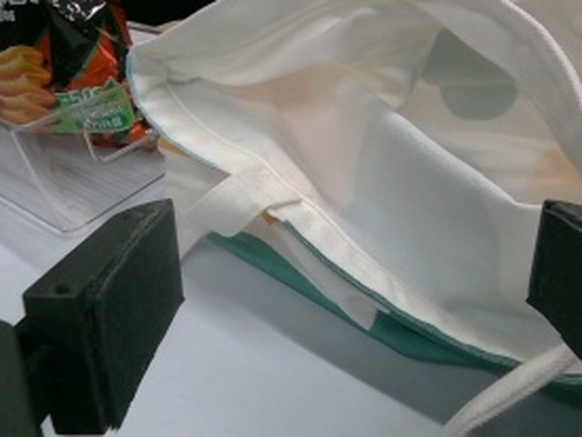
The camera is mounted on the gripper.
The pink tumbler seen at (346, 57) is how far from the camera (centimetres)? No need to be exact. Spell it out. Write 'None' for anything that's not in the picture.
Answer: None
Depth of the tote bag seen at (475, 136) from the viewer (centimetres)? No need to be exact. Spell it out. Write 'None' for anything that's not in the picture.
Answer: twenty-nine centimetres
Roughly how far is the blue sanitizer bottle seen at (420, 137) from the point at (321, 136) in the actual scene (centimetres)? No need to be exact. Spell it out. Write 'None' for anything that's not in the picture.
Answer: None
